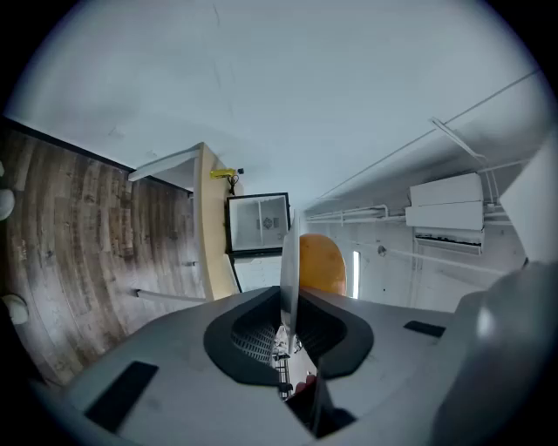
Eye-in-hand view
Question: Camera distance of the point at 310,205? A rough figure will do.
Answer: 386 cm

Question: What is the distance between the camera and the point at 296,265? A rough figure will do.
Answer: 9 cm

Question: How far is the orange @ 321,266 from where the picture was taken? A rough figure will do.
Answer: 12 cm

